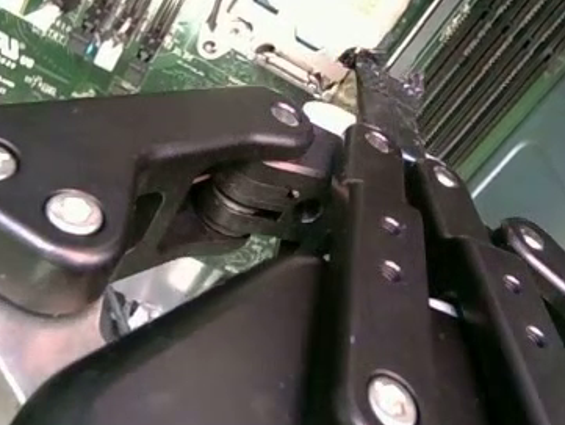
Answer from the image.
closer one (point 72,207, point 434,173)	point 72,207
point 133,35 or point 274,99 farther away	point 133,35
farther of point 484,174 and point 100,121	point 484,174
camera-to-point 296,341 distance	3 inches
